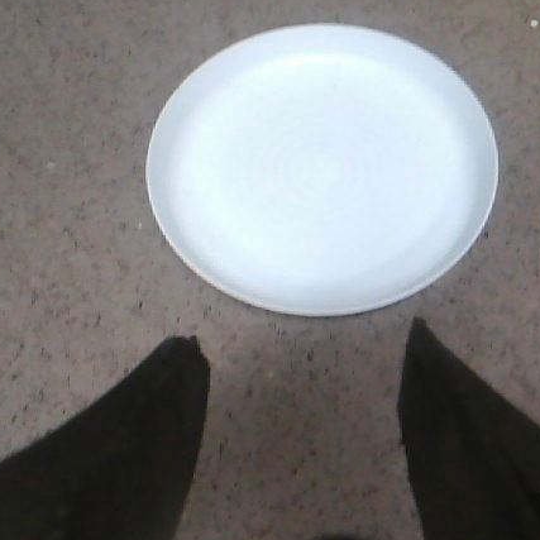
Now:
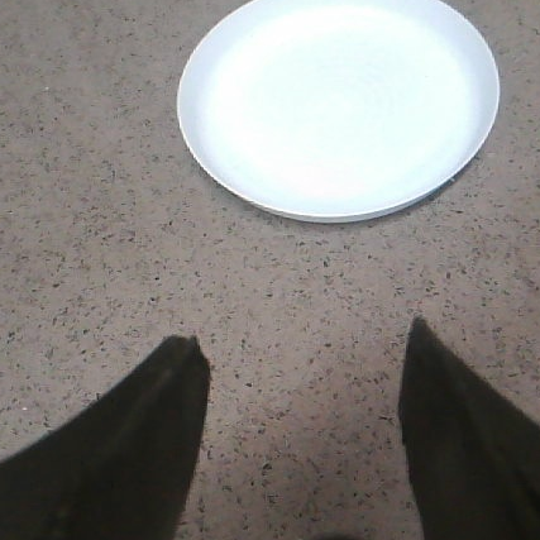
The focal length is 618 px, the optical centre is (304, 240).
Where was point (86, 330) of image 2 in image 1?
hidden
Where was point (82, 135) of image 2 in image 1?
[39, 197]
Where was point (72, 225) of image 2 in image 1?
[28, 308]
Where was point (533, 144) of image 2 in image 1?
[531, 224]
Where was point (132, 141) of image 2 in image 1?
[95, 205]
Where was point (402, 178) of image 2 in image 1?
[393, 262]
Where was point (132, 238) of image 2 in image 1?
[95, 325]
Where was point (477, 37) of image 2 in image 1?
[474, 100]
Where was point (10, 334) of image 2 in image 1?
out of view
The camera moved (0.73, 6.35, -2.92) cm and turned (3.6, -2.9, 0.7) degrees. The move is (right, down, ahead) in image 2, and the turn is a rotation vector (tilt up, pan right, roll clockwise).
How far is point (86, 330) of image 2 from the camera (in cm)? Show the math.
Match in image 1: hidden, so can't triangulate
Estimated depth ≈ 31.2 cm
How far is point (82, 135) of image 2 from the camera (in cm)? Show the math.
Match in image 1: (39, 197)
Lens distortion: small
Without the rotation = (39, 197) rotated by (-3.6, 2.9, -0.7) degrees = (76, 239)
Parallax in y = 239 - 135 = 104 px
Pixels from centre = 239 - 240 = -1 px
Depth = (focal length · move down - pixels from centre · move ahead) / parallax = (618 · 6.35 - (-1) · (-2.92)) / 104 = (3924.3 - 2.92) / 104 = 3921.38 / 104 = 37.7 cm
